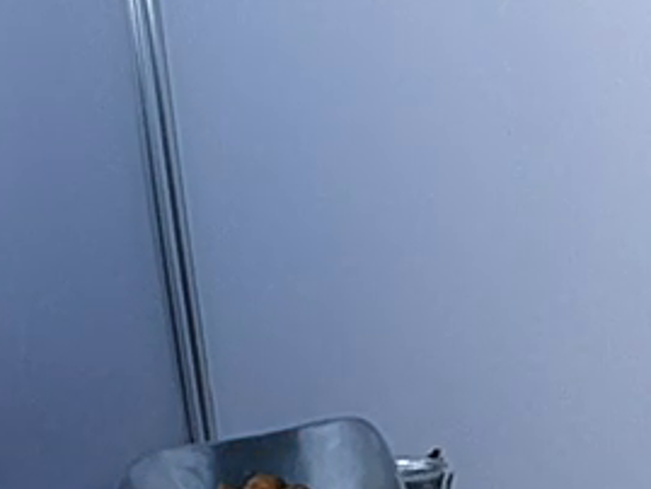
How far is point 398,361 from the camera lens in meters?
0.782

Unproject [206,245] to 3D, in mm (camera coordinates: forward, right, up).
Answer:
(948, -137, -1)

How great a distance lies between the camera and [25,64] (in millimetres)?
819

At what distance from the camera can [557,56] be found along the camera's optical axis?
2.022ft

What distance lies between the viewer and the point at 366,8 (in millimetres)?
732

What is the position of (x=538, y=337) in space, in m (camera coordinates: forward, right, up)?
(0.672, 0.179, -0.076)

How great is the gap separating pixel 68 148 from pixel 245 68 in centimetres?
21.3

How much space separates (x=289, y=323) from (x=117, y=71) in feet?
1.143

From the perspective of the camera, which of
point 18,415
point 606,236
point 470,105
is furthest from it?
point 18,415

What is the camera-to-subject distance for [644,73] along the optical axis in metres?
0.570

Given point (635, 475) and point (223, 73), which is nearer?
point (635, 475)

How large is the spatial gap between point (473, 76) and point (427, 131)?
0.069 metres

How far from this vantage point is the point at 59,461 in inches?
34.32

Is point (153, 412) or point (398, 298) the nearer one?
point (398, 298)

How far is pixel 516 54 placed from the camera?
641 millimetres

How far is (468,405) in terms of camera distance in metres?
0.734

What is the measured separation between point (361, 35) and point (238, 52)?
0.168 meters

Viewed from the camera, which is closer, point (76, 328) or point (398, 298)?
point (398, 298)

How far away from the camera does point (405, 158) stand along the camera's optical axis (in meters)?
0.737

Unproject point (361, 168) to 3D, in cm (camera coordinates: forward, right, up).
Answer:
(77.3, 3.4, 7.2)

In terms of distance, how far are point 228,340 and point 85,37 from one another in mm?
386

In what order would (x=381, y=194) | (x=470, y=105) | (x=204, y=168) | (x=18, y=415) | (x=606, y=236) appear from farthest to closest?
(x=204, y=168) → (x=18, y=415) → (x=381, y=194) → (x=470, y=105) → (x=606, y=236)

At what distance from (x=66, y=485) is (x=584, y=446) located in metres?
0.571
